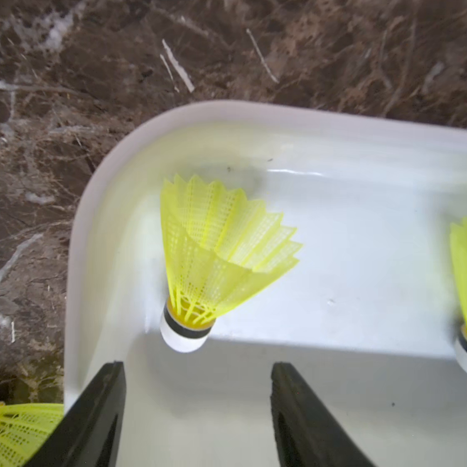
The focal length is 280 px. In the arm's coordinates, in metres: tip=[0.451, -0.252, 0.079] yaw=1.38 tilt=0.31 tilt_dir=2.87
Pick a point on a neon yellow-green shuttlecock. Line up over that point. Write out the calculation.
Neon yellow-green shuttlecock: pixel (4, 436)
Where the gripper would land: (194, 320)
Offset right in the image: about -0.096 m
Offset up in the image: about -0.060 m
Image right, in the arm's axes = (cos(yaw), sin(yaw)) = (cos(1.38), sin(1.38)) = (0.190, 0.982)
Image up, in the arm's axes = (-sin(yaw), cos(yaw)) = (-0.982, 0.190)
Move = offset right * image right + offset up * image up = -0.096 * (0.190, 0.982) + (-0.060) * (-0.982, 0.190) = (0.041, -0.106) m
New position = tip + move = (0.451, -0.252) + (0.041, -0.106) = (0.492, -0.358) m
Distance to move = sqrt(0.041^2 + (-0.106)^2) = 0.114 m
Lined up to begin with (within 0.02 m)? 0.114 >= 0.02, so no
